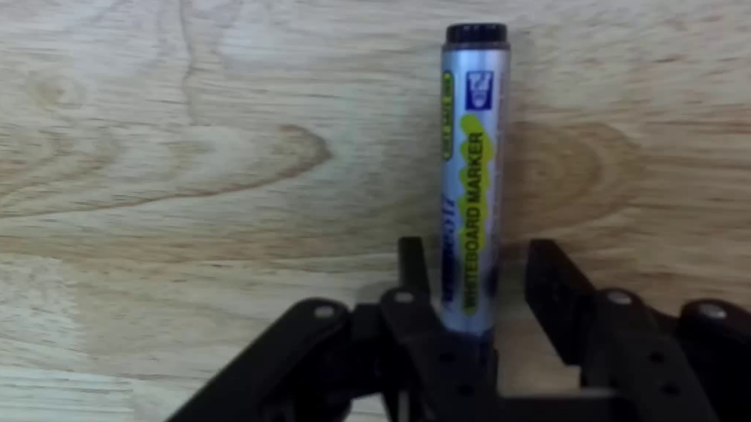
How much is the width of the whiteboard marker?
17 millimetres.
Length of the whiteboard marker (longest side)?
89 millimetres.
